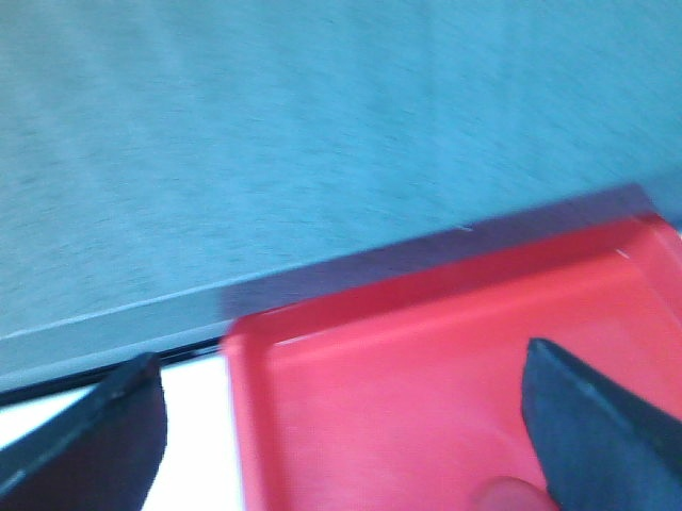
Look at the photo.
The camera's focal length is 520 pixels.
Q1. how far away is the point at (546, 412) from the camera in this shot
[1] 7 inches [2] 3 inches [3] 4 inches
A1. 3

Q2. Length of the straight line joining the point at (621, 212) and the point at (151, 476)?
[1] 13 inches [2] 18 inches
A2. 1

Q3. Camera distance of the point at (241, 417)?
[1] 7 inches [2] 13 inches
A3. 2

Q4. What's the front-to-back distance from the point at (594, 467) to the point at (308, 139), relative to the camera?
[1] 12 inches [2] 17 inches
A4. 1

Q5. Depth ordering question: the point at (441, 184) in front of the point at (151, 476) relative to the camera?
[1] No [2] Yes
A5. 1

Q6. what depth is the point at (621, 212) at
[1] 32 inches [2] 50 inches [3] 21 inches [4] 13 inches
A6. 4

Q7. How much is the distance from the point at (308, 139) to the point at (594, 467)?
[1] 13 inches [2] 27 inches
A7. 1

